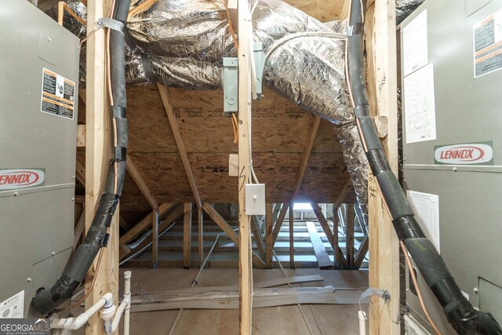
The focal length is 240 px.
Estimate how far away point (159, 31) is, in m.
1.06
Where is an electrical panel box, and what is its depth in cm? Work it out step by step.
Location: (230, 85)
Opposite edges: (230, 57), (230, 112)
Apparent size = 112 − 57 = 55 px
True size ≈ 21.3 cm
Distance = focal length × true size ÷ apparent size = 240 × 21.3 ÷ 55 = 92.9 cm
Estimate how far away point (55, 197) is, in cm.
80.5
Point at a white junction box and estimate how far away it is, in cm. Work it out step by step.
Location: (255, 199)
Opposite edges: (255, 183), (255, 214)
Apparent size = 214 − 183 = 31 px
True size ≈ 11.3 cm
Distance = focal length × true size ÷ apparent size = 240 × 11.3 ÷ 31 = 87.5 cm
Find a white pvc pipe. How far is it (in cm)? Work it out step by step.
Location: (82, 316)
Opposite edges: (51, 328), (112, 298)
Apparent size = √((112 − 51)² + (328 − 298)²) = 68 px
True size ≈ 21.8 cm
Distance = focal length × true size ÷ apparent size = 240 × 21.8 ÷ 68 = 76.9 cm
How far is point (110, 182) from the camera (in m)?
0.89
